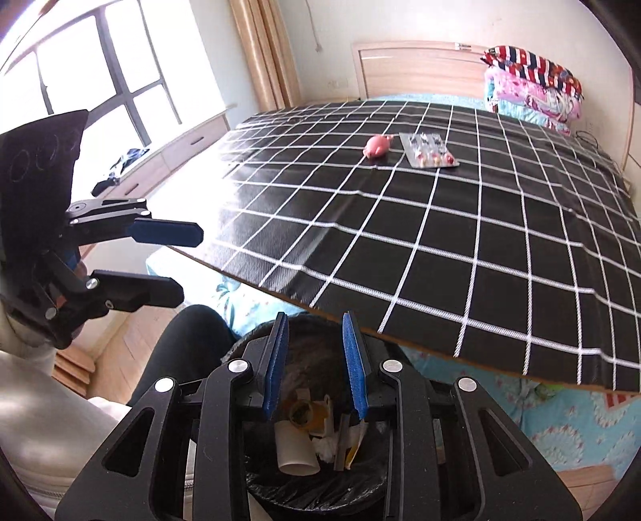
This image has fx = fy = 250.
1. What's the distance between the point at x=490, y=355 and the silver pill blister pack at x=429, y=150? In m, please.
0.250 m
2. What's the distance from my viewpoint to the silver pill blister pack at x=429, y=150? In m, please.
0.264 m
3. Distance from camera to the small pink pig toy at x=377, y=147: does it exceed 0.1 m?
Yes
